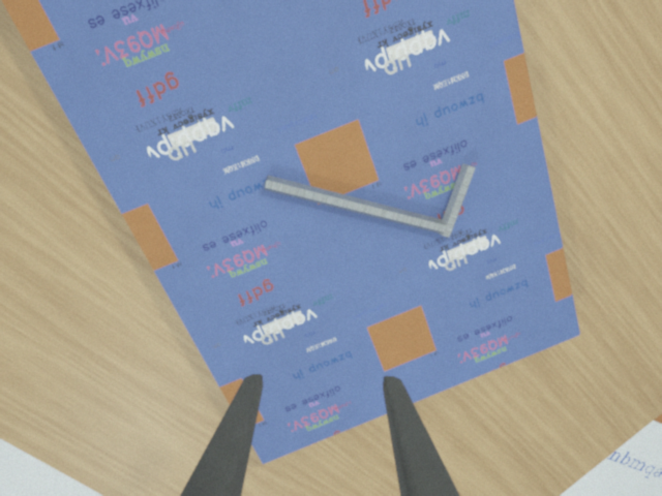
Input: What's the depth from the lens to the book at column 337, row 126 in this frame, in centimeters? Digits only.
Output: 18.4
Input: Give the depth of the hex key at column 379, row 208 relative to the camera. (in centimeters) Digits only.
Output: 19.2
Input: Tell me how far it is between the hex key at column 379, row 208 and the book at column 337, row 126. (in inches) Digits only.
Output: 1.4
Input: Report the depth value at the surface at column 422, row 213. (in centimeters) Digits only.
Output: 20.1
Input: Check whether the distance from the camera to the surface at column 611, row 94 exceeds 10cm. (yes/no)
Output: yes
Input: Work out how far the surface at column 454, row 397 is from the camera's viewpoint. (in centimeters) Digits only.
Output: 25.7
